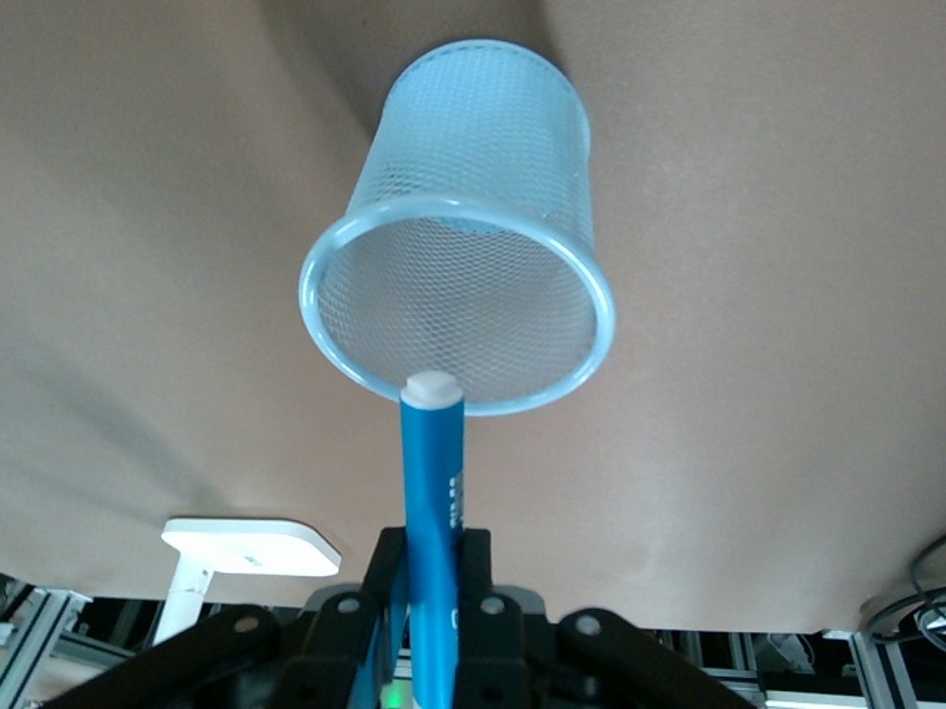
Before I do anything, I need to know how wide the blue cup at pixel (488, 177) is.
Around 7.6 centimeters

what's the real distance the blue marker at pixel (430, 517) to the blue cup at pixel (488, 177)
Around 8.3 centimeters

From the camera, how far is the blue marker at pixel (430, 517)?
Around 13.9 centimeters

